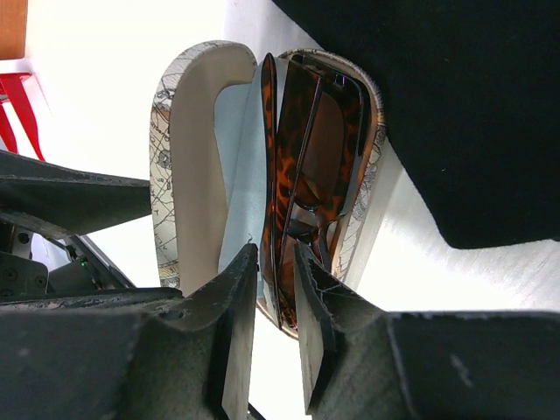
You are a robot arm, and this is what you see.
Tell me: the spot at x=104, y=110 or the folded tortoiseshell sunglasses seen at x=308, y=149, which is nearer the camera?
the folded tortoiseshell sunglasses seen at x=308, y=149
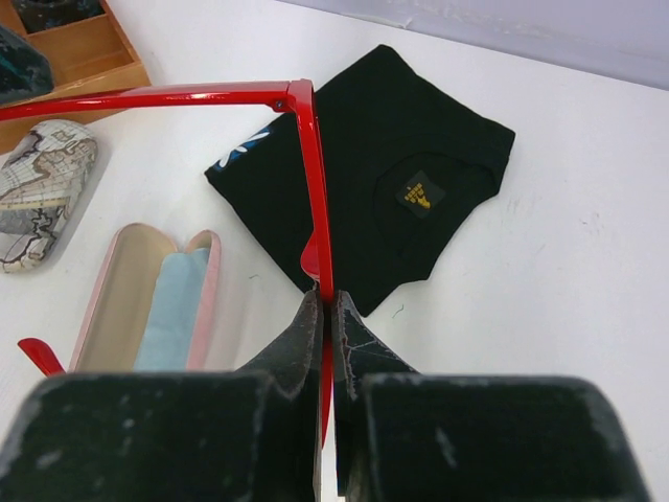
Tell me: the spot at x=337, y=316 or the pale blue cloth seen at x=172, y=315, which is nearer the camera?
the spot at x=337, y=316
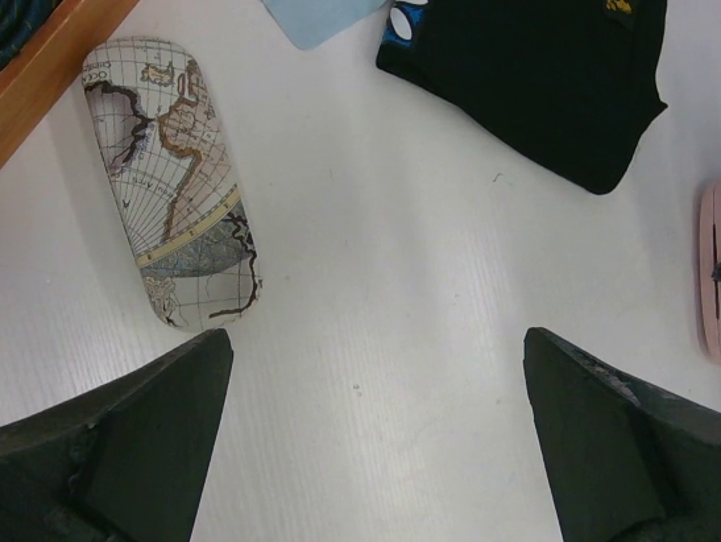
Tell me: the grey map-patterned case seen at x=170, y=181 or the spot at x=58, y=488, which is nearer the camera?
the spot at x=58, y=488
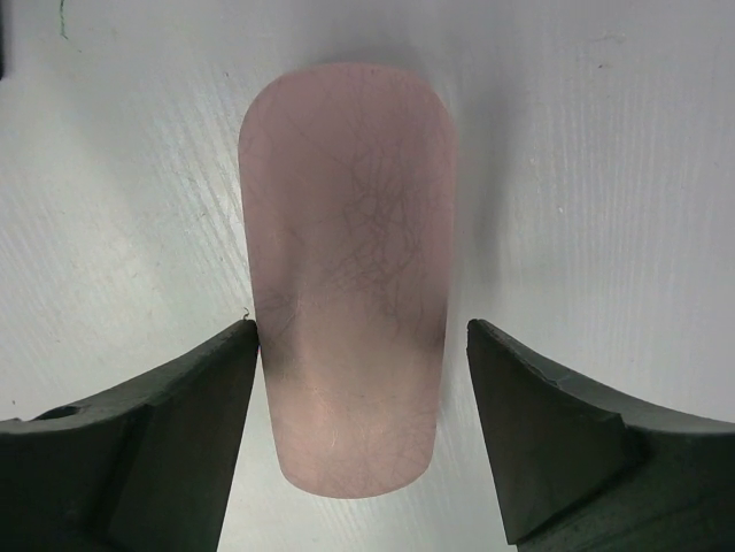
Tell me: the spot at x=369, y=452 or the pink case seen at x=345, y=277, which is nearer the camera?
the pink case seen at x=345, y=277
